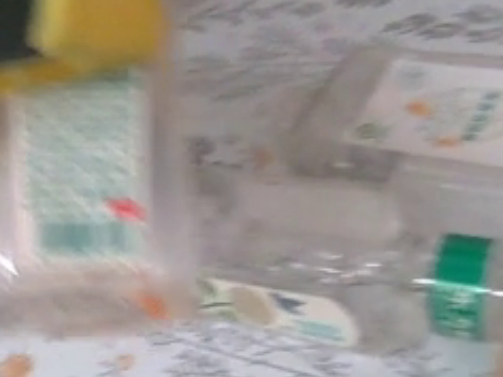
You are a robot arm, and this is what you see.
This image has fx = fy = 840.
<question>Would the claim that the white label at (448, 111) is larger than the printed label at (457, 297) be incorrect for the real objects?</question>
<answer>no</answer>
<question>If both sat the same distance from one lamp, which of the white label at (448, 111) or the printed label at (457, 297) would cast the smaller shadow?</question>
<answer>the printed label</answer>
